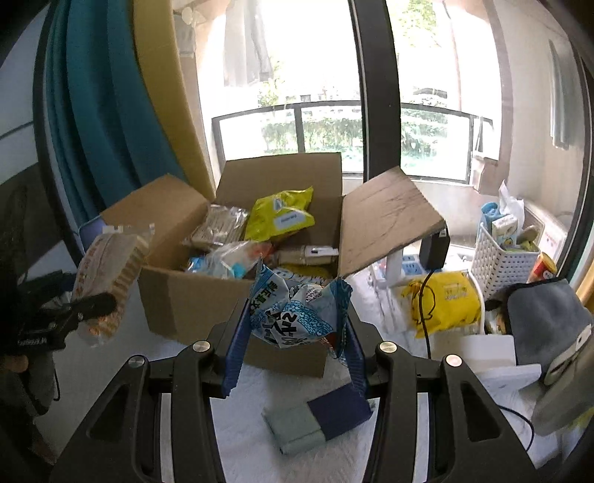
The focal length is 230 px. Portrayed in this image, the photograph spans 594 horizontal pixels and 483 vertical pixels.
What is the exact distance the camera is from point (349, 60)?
132.3 cm

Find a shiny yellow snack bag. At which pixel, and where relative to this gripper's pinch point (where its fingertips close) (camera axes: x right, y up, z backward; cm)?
[278,214], offset (-2.2, 8.0, -21.6)

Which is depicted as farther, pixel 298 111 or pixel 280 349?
pixel 298 111

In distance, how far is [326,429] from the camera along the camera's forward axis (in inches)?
6.84

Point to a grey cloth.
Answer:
[546, 316]

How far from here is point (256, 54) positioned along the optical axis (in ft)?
2.710

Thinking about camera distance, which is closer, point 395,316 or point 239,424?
point 239,424

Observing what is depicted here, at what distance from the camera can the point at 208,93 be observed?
5.289 ft

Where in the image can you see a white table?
[346, 459]

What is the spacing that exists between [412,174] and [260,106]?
1.409 metres

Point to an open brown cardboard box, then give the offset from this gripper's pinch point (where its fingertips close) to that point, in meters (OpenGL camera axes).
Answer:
(193,301), offset (-0.117, -0.032, -0.114)

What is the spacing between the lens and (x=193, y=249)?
0.393 m

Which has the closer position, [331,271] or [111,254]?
[111,254]

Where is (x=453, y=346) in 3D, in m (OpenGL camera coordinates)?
(0.224, -0.145, -0.236)

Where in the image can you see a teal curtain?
[97,123]

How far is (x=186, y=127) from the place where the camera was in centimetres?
38.7

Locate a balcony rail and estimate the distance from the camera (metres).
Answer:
[334,103], 1.542 metres

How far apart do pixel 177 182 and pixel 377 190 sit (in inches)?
14.95

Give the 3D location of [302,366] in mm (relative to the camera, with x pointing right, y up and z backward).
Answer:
(11, -138, -229)

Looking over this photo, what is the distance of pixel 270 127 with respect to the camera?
1.747 m

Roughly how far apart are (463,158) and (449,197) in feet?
1.307

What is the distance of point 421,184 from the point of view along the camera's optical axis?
1.646 meters

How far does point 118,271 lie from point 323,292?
7.04 inches
